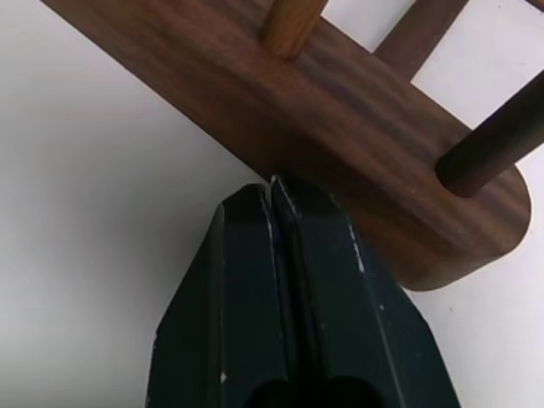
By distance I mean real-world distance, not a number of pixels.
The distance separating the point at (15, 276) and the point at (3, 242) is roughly 6 millimetres.
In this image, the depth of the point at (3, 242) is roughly 95 millimetres.
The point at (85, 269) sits 98 millimetres from the camera.
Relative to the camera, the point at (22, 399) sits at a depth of 87 millimetres.
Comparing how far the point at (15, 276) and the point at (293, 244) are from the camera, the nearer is the point at (293, 244).
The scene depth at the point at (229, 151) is 112 millimetres.
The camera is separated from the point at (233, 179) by 110 millimetres.
